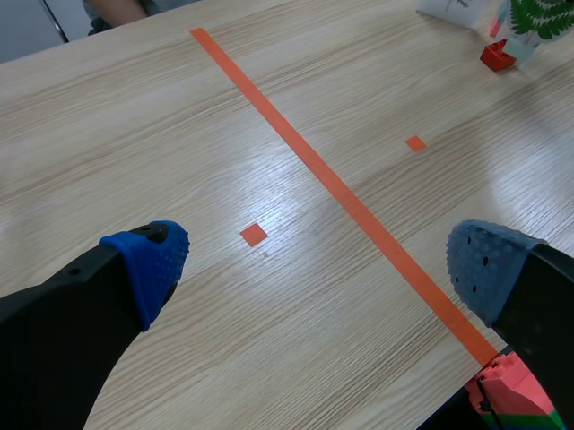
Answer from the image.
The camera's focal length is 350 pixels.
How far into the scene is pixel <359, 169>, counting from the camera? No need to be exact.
Approximately 39 centimetres
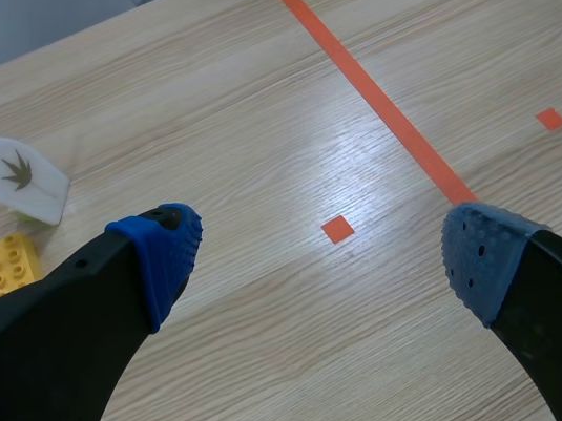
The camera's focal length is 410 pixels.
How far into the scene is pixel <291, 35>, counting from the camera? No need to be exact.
Approximately 46 centimetres
